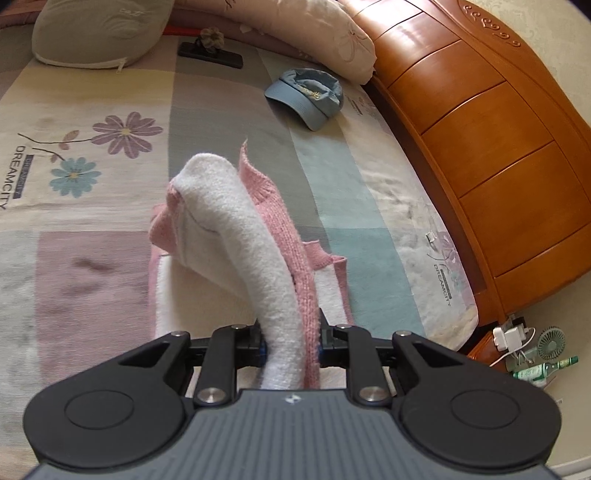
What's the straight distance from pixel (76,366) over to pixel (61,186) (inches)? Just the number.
8.5
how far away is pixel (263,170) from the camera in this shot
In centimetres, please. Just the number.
43.3
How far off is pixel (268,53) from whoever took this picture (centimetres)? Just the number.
65.9
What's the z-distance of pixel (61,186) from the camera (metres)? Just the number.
0.246
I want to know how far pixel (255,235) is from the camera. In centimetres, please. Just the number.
10.4
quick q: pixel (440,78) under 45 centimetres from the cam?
no
